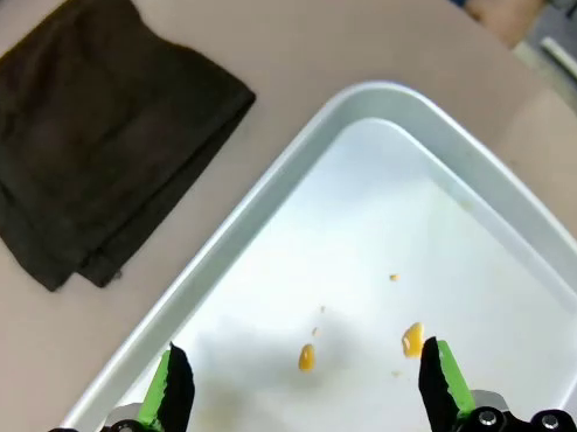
I need the actual distance from pixel [256, 208] to pixel [51, 311], not the on-screen one.
1) 22.6 inches
2) 5.5 inches
3) 8.9 inches
4) 14.1 inches

2

For pixel [94, 8] and pixel [498, 411], whose distance to the camera is larger?
1) pixel [498, 411]
2) pixel [94, 8]

2

Is pixel [256, 208] more than 5 inches from where the picture was taken?
1) No
2) Yes

2

What depth would a depth sensor at the camera report for pixel [51, 311]?
1) 9.0 inches
2) 4.3 inches
3) 18.8 inches

1

